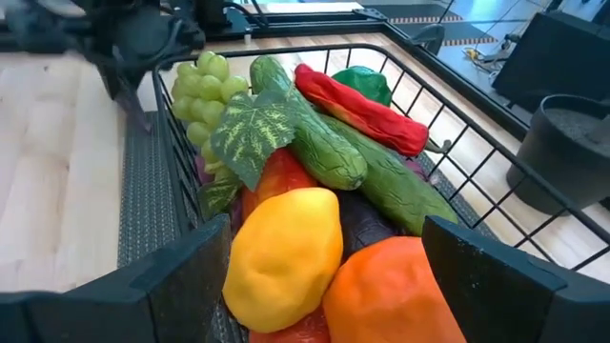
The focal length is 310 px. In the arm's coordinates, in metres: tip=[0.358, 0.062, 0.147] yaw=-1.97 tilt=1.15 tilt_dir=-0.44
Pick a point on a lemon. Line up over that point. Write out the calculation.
Lemon: at (287, 252)
Going straight down, the gripper lands at: (318, 282)
Gap right in the picture ≈ -0.015 m
Gap up in the picture ≈ 0.010 m
Picture right, in the arm's axes = (cos(yaw), sin(yaw)) = (cos(-1.97), sin(-1.97)) = (-0.389, -0.921)
Picture up, in the arm's axes = (-sin(yaw), cos(yaw)) = (0.921, -0.389)
Move = gap right × picture right + gap up × picture up = -0.015 × (-0.389, -0.921) + 0.010 × (0.921, -0.389) = (0.015, 0.010) m
New position = tip + move = (0.358, 0.062) + (0.015, 0.010) = (0.373, 0.072) m
Length of the move = √(0.015² + 0.010²) = 0.018 m
Lined up before moving (within 0.02 m)? 0.018 < 0.02, so yes
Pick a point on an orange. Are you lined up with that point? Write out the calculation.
Orange: at (386, 290)
Going straight down, the gripper lands at: (318, 282)
Gap right in the picture ≈ 0.026 m
Gap up in the picture ≈ -0.010 m
Picture right, in the arm's axes = (cos(yaw), sin(yaw)) = (cos(-1.97), sin(-1.97)) = (-0.389, -0.921)
Picture up, in the arm's axes = (-sin(yaw), cos(yaw)) = (0.921, -0.389)
Move = gap right × picture right + gap up × picture up = 0.026 × (-0.389, -0.921) + (-0.010) × (0.921, -0.389) = (-0.019, -0.020) m
New position = tip + move = (0.358, 0.062) + (-0.019, -0.020) = (0.339, 0.042) m
Length of the move = √((-0.019)² + (-0.020)²) = 0.028 m
Lined up (within 0.02 m)? 0.028 ≥ 0.02, so no
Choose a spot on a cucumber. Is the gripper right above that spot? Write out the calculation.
Cucumber: at (315, 143)
Going straight down, the gripper lands at: (318, 282)
Gap right in the picture ≈ 0.000 m
Gap up in the picture ≈ 0.092 m
Picture right, in the arm's axes = (cos(yaw), sin(yaw)) = (cos(-1.97), sin(-1.97)) = (-0.389, -0.921)
Picture up, in the arm's axes = (-sin(yaw), cos(yaw)) = (0.921, -0.389)
Move = gap right × picture right + gap up × picture up = 0.000 × (-0.389, -0.921) + 0.092 × (0.921, -0.389) = (0.085, -0.036) m
New position = tip + move = (0.358, 0.062) + (0.085, -0.036) = (0.443, 0.026) m
Length of the move = √(0.085² + (-0.036)²) = 0.092 m
Lined up (within 0.02 m)? 0.092 ≥ 0.02, so no
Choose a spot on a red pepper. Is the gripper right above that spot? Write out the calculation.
Red pepper: at (362, 110)
Going straight down, the gripper lands at: (318, 282)
Gap right in the picture ≈ 0.041 m
Gap up in the picture ≈ 0.150 m
Picture right, in the arm's axes = (cos(yaw), sin(yaw)) = (cos(-1.97), sin(-1.97)) = (-0.389, -0.921)
Picture up, in the arm's axes = (-sin(yaw), cos(yaw)) = (0.921, -0.389)
Move = gap right × picture right + gap up × picture up = 0.041 × (-0.389, -0.921) + 0.150 × (0.921, -0.389) = (0.122, -0.096) m
New position = tip + move = (0.358, 0.062) + (0.122, -0.096) = (0.480, -0.034) m
Length of the move = √(0.122² + (-0.096)²) = 0.155 m
Lined up (within 0.02 m)? 0.155 ≥ 0.02, so no
